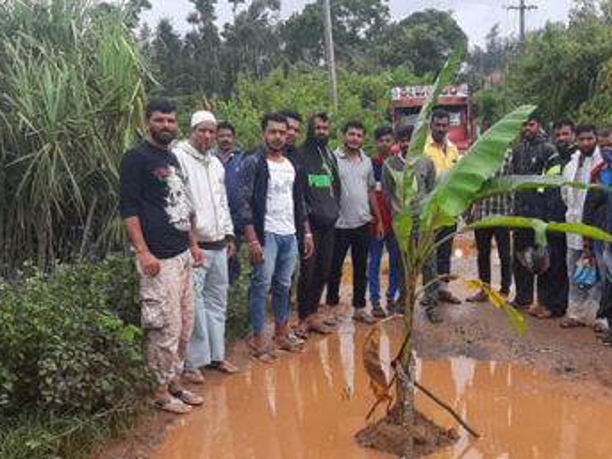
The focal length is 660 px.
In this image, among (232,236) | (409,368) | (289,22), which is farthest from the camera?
(289,22)

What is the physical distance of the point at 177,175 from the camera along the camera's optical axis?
4470mm

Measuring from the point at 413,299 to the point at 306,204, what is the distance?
2268 millimetres

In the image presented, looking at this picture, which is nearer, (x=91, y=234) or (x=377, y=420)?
(x=377, y=420)

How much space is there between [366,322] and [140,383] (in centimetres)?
271

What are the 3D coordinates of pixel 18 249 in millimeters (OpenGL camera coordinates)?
(-2161, -146, -5351)

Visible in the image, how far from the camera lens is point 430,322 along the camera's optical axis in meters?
6.21

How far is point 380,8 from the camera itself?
147 feet

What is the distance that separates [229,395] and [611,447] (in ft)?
8.43

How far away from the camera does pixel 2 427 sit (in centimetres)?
383

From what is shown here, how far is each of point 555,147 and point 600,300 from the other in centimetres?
163

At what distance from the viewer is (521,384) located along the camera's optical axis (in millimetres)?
4714

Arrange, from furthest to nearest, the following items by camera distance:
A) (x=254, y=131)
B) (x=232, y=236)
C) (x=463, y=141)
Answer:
1. (x=463, y=141)
2. (x=254, y=131)
3. (x=232, y=236)

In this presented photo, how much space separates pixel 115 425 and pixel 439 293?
378cm

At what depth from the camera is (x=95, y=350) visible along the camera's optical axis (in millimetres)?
4120

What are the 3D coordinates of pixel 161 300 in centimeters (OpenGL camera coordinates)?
(-90, -45, -434)

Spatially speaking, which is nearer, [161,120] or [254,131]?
[161,120]

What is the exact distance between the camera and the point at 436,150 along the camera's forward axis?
660cm

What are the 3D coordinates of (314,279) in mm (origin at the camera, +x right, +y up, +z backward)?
(91, -454, -6063)

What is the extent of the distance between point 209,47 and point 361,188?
96.6 ft

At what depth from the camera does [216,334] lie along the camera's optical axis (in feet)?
17.1

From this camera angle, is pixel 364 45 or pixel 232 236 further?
pixel 364 45

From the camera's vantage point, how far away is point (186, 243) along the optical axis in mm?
4476
